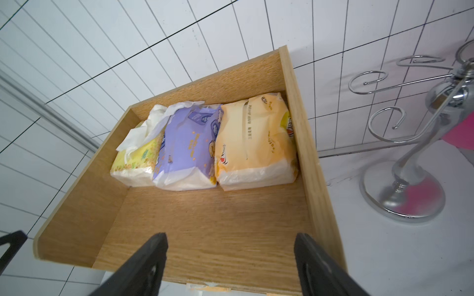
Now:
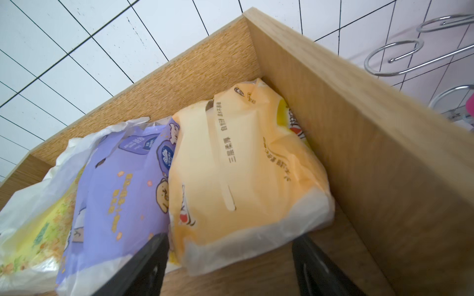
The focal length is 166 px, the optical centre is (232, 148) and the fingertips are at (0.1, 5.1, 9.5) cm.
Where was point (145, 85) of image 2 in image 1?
[207, 81]
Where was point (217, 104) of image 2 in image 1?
[249, 106]
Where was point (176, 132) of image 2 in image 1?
[221, 115]
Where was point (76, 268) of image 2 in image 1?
[169, 170]
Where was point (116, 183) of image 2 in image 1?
[191, 137]
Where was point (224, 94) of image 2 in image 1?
[255, 100]
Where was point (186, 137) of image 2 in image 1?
[229, 121]
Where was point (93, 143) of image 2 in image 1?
[174, 111]
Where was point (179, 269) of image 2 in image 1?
[212, 188]
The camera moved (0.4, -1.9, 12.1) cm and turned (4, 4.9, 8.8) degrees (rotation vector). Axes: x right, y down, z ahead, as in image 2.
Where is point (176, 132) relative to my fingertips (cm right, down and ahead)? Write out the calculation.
Match in image 1: (221, 115)
Lens distortion: small
Corrected for the turn = (221, 115) rotated by (-4, -4.9, -8.8) degrees = (203, 130)
Disparity in x = 203 − 176 = 27 px
Pixels from centre = 203 − 232 = -29 px
Depth = (focal length × move right − pixels from centre × move ahead) / disparity = (166 × 0.4 − (-29) × 12.1) / 27 = (66.4 − (-350.9)) / 27 = 417.3 / 27 = 15.5 cm
Right of the camera = (x − centre x) × depth / focal length = (176 − 232) × 15.5 / 166 = -5.2 cm
Down from the camera = (y − centre y) × depth / focal length = (132 − 148) × 15.5 / 166 = -1.5 cm
Offset = (right, down, depth) − fingertips = (-5.2, -1.5, 15.5) − (0.1, 5.1, 9.5) = (-5.3, -6.6, 6.0) cm
Between the fingers? no
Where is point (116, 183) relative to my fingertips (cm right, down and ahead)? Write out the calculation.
Match in image 1: (191, 137)
Lens distortion: small
Corrected for the turn = (191, 137) rotated by (-4, -4.9, -8.8) degrees = (175, 156)
Disparity in x = 175 − 116 = 59 px
Pixels from centre = 175 − 232 = -57 px
Depth = (focal length × move right − pixels from centre × move ahead) / disparity = (166 × 0.4 − (-57) × 12.1) / 59 = (66.4 − (-689.7)) / 59 = 756.1 / 59 = 12.8 cm
Right of the camera = (x − centre x) × depth / focal length = (116 − 232) × 12.8 / 166 = -8.9 cm
Down from the camera = (y − centre y) × depth / focal length = (183 − 148) × 12.8 / 166 = 2.7 cm
Offset = (right, down, depth) − fingertips = (-8.9, 2.7, 12.8) − (0.1, 5.1, 9.5) = (-9.0, -2.4, 3.3) cm
Between the fingers? no
